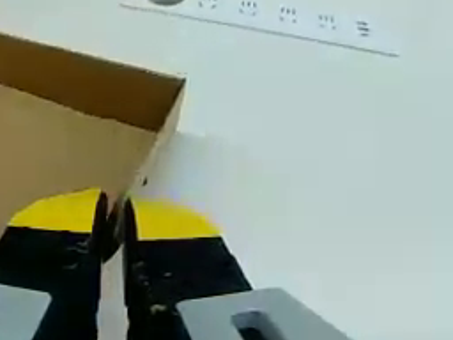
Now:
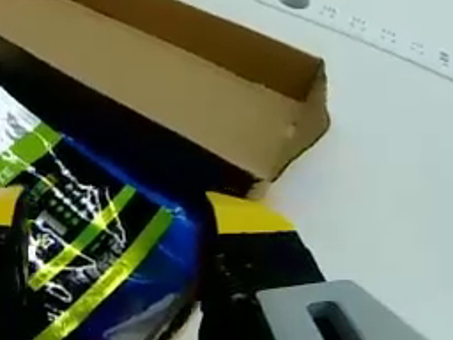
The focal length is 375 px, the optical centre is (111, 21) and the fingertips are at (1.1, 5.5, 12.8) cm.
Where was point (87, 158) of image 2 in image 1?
out of view
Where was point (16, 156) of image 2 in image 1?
out of view
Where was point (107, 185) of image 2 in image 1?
out of view
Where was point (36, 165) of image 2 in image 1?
out of view
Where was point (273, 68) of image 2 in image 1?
[126, 98]
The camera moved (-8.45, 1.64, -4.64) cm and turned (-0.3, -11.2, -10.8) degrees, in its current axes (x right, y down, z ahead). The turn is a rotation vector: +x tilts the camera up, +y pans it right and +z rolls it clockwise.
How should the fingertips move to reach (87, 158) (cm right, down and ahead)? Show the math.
Match in image 1: out of view, so can't triangulate
Depth: about 19.1 cm
Right of the camera: about -1.3 cm
Down from the camera: about 7.3 cm
From the fingertips = (right, down, depth) - fingertips = (-1.3, 7.3, 19.1) - (1.1, 5.5, 12.8) = (-2.4, 1.8, 6.3) cm
Between the fingers? no
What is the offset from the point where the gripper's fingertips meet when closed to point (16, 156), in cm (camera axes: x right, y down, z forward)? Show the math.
Match in image 1: out of view, so can't triangulate
Depth: about 19.0 cm
Right of the camera: about -5.1 cm
Down from the camera: about 7.4 cm
From the fingertips = (right, down, depth) - fingertips = (-5.1, 7.4, 19.0) - (1.1, 5.5, 12.8) = (-6.2, 1.9, 6.2) cm
Between the fingers? no
